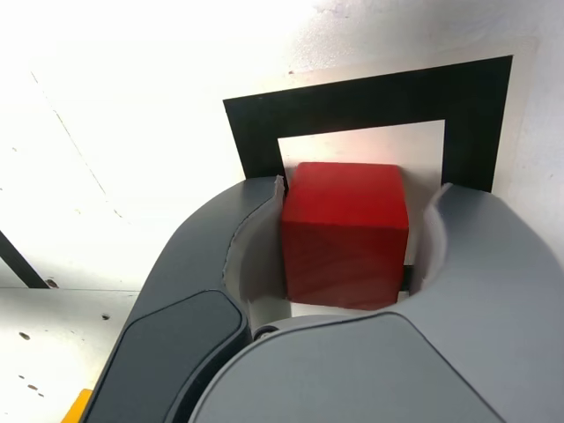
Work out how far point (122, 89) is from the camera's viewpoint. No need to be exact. approx. 0.14 metres
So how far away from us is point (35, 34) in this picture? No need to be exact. approx. 0.13 metres
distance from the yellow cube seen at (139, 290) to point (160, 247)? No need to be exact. I can't see the yellow cube here.
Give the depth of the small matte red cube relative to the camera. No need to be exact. approx. 0.11 metres
